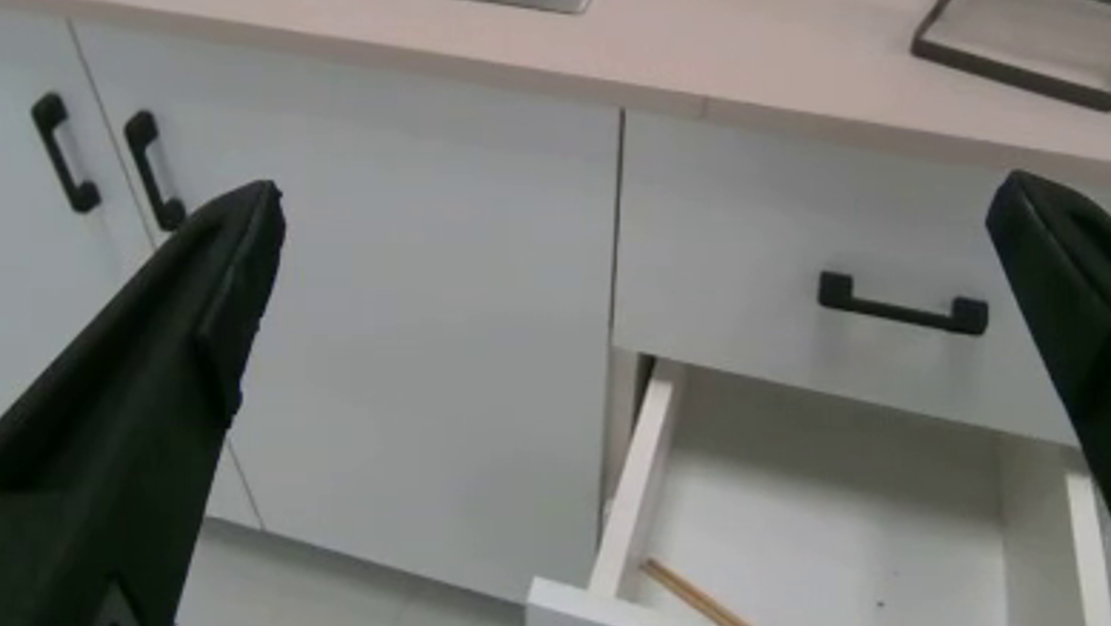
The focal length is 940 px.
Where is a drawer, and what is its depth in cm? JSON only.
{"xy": [886, 535], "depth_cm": 78.1}
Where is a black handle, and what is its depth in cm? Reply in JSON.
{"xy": [963, 321], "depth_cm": 57.5}
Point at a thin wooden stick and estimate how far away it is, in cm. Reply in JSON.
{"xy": [658, 570], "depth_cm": 75.0}
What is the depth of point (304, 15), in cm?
58.0
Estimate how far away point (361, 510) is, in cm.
93.9
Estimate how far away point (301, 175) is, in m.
0.662
